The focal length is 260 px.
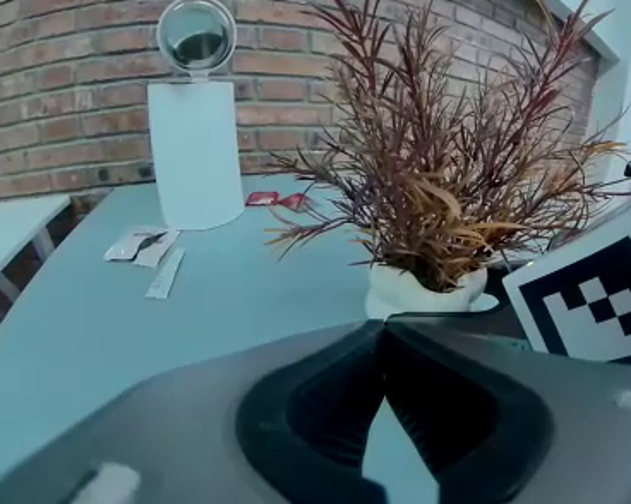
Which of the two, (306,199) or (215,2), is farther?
(306,199)

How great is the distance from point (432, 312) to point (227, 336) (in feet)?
0.629

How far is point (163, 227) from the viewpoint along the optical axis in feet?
1.423

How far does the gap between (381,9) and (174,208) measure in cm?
61.6

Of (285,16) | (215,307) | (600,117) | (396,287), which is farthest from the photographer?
(600,117)

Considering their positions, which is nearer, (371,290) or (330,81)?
(371,290)

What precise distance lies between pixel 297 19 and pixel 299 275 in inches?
20.14

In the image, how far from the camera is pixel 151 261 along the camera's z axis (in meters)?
0.349

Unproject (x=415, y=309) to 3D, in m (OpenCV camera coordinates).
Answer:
(0.079, 0.049, 0.200)

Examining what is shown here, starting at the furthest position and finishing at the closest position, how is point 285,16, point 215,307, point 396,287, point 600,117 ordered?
point 600,117 → point 285,16 → point 215,307 → point 396,287

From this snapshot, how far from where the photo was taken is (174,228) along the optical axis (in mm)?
435

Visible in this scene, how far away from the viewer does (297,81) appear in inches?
19.21

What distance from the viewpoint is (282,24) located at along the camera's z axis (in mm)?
415

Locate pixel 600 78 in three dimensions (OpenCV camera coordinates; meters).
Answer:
(1.483, -0.868, 0.633)

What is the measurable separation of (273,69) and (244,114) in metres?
0.113

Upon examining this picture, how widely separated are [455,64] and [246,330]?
79.1 cm

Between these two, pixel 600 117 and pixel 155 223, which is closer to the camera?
pixel 155 223

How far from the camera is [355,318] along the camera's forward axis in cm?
27.6

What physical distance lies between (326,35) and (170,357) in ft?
2.022

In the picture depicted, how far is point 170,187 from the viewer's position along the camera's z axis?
39.9cm

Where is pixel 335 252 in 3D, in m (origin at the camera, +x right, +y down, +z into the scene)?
(0.028, 0.002, 0.376)

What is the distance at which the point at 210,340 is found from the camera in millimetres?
254

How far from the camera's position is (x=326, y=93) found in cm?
51.6
